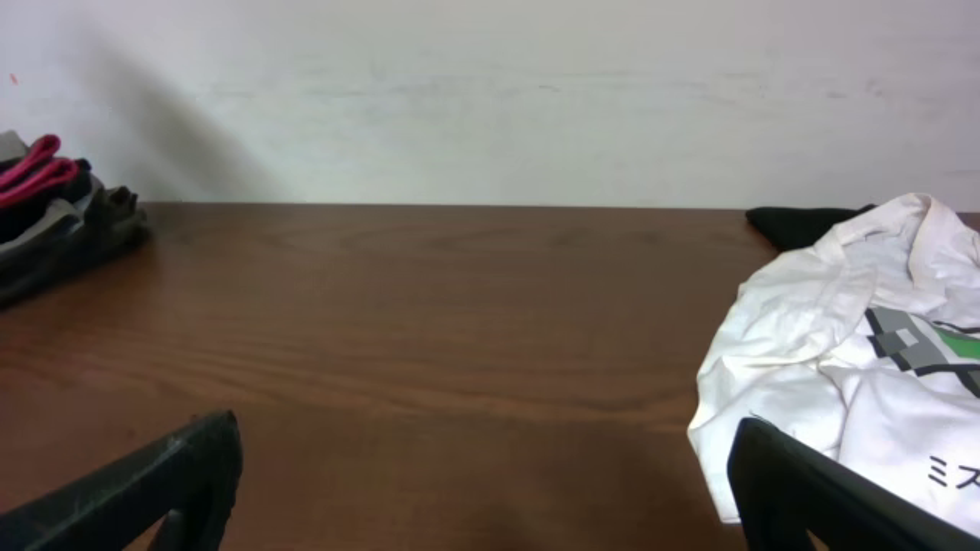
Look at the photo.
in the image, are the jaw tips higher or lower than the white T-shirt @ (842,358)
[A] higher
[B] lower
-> B
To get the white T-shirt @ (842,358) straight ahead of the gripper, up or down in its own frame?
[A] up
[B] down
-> B
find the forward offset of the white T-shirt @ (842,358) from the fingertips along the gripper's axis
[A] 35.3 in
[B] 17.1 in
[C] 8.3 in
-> C
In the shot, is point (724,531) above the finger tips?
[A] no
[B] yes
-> A
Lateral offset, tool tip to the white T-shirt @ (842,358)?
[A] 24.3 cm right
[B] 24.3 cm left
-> A
